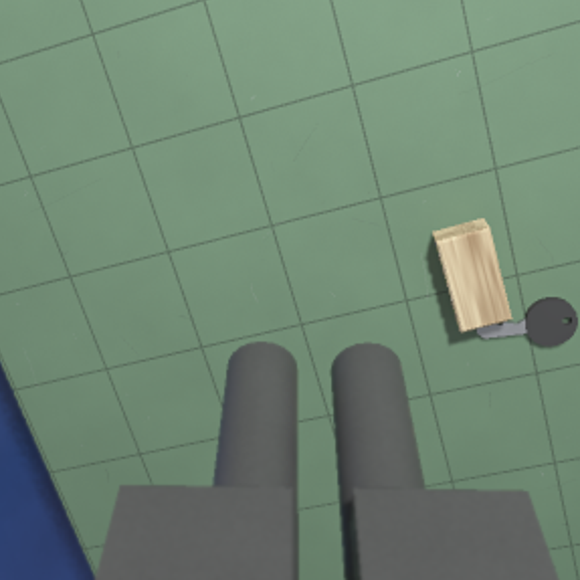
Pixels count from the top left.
From the viewpoint of this photo, the block at [471, 275] is 30.2 cm away.
Point [182, 253] is at a depth of 32.4 cm.
Out of point [85, 568] and point [316, 154], closest to the camera is point [316, 154].
The key at [540, 322] has a depth from the camera of 32.0 cm.
From the lens, point [61, 382] is about 35.3 cm away.
Point [83, 37] is at a depth of 29.3 cm.
In this image, the depth of point [538, 164] is roughly 29.9 cm.
